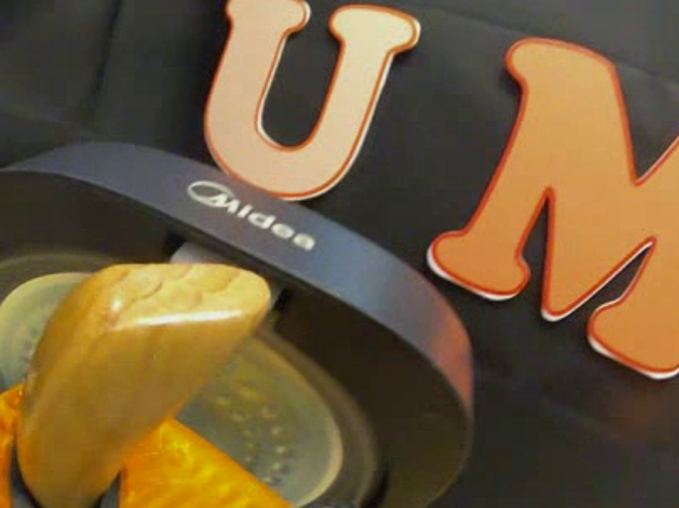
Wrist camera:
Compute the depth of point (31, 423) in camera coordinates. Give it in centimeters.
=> 8 centimeters
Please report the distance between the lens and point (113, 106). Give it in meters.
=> 0.84 meters
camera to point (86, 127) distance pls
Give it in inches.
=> 34 inches
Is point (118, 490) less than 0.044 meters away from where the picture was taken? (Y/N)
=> N
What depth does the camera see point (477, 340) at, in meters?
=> 0.60 meters
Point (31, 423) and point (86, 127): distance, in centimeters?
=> 93 centimeters
